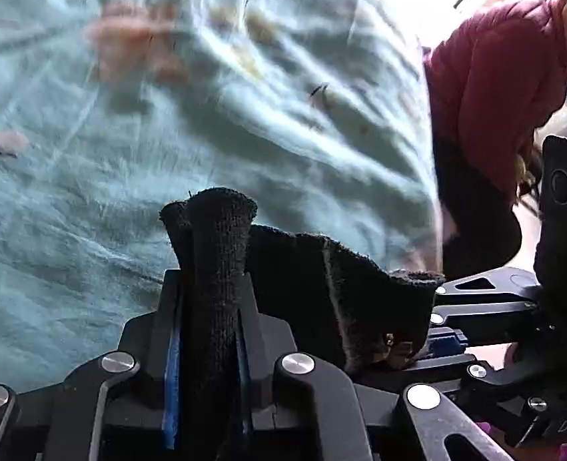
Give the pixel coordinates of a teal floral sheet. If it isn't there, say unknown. (16, 64)
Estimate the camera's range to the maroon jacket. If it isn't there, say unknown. about 0.803 metres
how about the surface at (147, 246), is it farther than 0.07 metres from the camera yep
